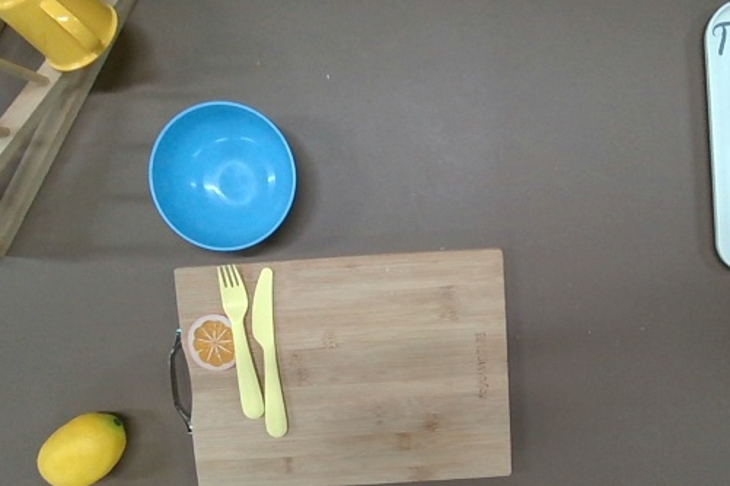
Moving the orange seen at 210,341 toward the cutting board seen at 391,341: is that a move to the left or to the right in this view?
Answer: Right.
Is the 3 inches finger gap too small to fit the orange seen at 210,341? Return a boolean.
Answer: False
